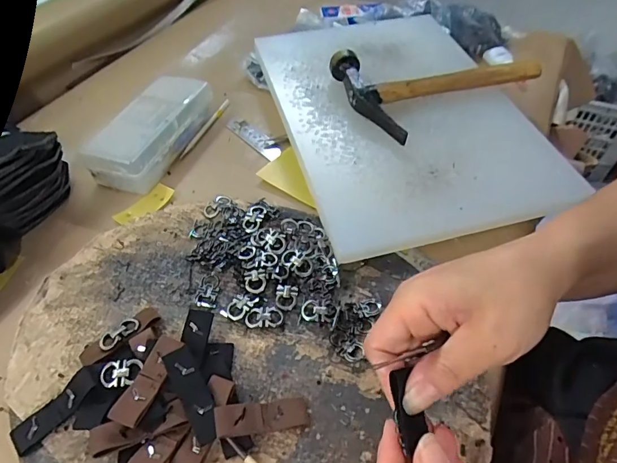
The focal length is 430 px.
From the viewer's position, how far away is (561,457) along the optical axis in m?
0.32

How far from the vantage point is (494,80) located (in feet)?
1.64

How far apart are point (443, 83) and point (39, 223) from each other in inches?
18.33

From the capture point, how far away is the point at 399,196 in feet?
1.32

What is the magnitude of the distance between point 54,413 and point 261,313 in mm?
157

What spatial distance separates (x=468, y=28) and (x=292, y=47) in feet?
0.90

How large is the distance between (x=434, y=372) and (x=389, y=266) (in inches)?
6.35

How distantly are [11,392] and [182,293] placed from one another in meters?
0.14

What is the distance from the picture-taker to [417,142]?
444 millimetres

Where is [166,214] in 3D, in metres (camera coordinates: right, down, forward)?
(-0.141, -0.017, 0.427)

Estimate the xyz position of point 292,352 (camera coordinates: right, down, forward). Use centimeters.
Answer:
(-1.2, 9.2, 32.5)

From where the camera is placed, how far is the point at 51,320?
35.0 centimetres

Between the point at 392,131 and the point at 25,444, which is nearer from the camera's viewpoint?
the point at 25,444

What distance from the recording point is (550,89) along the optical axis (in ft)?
2.30

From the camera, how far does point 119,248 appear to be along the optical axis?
1.308 ft

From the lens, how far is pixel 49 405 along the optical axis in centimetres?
29.9

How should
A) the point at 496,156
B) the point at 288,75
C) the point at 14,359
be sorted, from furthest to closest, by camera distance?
1. the point at 288,75
2. the point at 496,156
3. the point at 14,359

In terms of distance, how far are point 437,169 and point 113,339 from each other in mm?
324

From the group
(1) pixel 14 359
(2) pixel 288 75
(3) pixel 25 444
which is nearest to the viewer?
(3) pixel 25 444

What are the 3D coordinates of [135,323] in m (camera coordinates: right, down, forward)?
(-0.136, 0.072, 0.337)

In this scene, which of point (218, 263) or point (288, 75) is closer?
point (218, 263)

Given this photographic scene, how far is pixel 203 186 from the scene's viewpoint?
1.563 feet

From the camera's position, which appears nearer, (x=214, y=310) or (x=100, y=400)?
(x=100, y=400)
